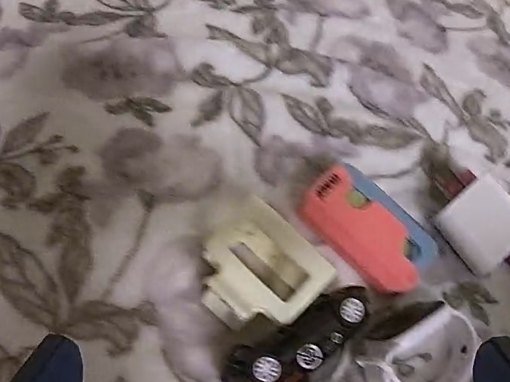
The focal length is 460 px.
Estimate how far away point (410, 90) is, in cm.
28.1
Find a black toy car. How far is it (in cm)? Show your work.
Position in the image: (279, 368)
Edges: (288, 325), (322, 380)
Span in pixels = √((322 − 288)² + (380 − 325)²) = 65 px
Physical span ≈ 2.7 cm
Depth = focal length × physical span ÷ span in pixels = 460 × 2.7 ÷ 65 = 19.1 cm
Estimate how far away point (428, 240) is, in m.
0.23
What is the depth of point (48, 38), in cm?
26.5
